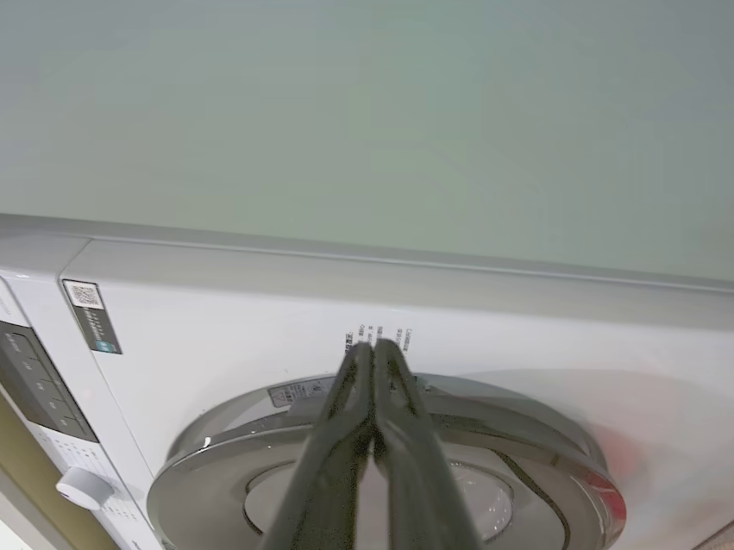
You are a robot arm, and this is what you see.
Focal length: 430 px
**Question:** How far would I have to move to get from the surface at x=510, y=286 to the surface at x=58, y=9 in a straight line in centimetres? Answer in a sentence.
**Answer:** The actual distance between the surface at x=510, y=286 and the surface at x=58, y=9 is close to 26.8 cm.

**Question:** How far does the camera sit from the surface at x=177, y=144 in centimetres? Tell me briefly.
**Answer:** The depth of the surface at x=177, y=144 is 22.0 cm.

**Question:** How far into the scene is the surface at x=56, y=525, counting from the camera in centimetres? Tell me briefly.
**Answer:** The surface at x=56, y=525 is at a depth of 43.3 cm.

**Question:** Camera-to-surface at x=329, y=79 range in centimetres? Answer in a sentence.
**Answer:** Seen from the camera, the surface at x=329, y=79 lies at a depth of 20.2 cm.

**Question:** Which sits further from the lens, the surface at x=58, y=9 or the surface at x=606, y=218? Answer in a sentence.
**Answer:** When the surface at x=606, y=218 and the surface at x=58, y=9 are compared by camera distance, the farther is the surface at x=606, y=218.

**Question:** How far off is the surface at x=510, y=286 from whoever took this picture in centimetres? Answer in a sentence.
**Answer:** The distance from the camera to the surface at x=510, y=286 is 25.8 cm.

